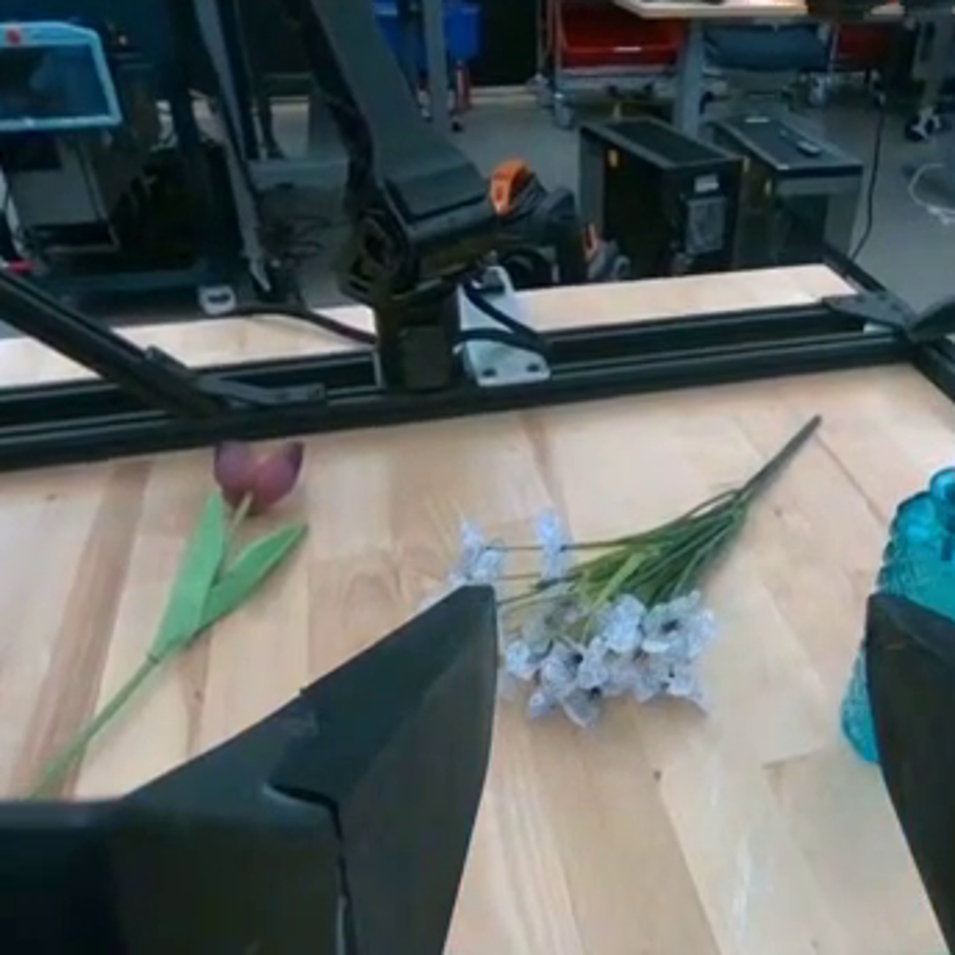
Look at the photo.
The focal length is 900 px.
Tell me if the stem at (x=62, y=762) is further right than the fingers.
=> No.
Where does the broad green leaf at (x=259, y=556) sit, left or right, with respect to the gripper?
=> Left.
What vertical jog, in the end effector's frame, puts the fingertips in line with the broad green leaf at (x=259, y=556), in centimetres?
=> Down by 15.6 centimetres.
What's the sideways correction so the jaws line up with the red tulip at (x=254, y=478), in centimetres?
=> Left by 20.6 centimetres.
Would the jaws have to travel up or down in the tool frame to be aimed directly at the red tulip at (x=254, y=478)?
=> Down.
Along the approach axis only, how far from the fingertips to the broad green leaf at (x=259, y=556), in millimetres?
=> About 329 millimetres.
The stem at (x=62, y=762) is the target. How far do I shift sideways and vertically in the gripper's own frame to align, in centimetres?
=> Left by 23.8 centimetres; down by 19.3 centimetres.
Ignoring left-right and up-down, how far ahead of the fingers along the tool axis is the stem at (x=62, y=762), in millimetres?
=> About 210 millimetres.
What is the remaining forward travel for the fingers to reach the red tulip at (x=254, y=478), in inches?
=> About 14.6 inches.
